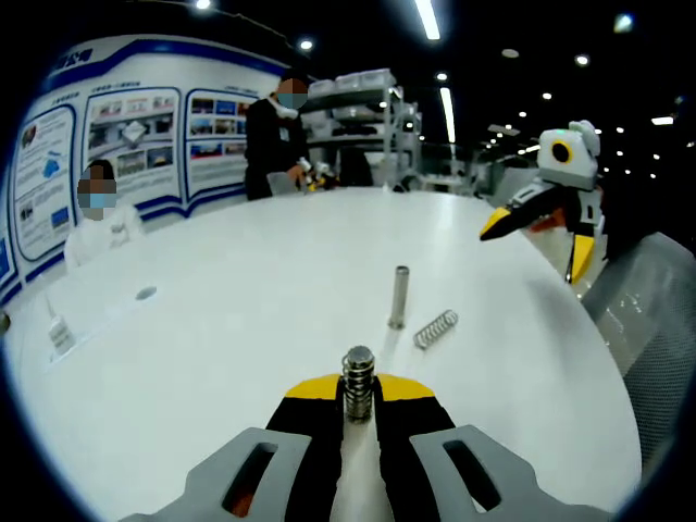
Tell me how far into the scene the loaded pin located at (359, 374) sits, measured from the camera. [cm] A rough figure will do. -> 10 cm
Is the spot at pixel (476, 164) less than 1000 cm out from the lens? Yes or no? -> yes
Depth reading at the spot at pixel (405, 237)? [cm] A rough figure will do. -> 46 cm
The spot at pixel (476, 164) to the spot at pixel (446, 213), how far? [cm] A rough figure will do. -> 546 cm
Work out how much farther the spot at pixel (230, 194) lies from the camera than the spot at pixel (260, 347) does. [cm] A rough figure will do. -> 192 cm
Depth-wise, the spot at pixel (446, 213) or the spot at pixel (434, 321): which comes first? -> the spot at pixel (434, 321)
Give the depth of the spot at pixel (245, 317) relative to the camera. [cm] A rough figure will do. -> 21 cm
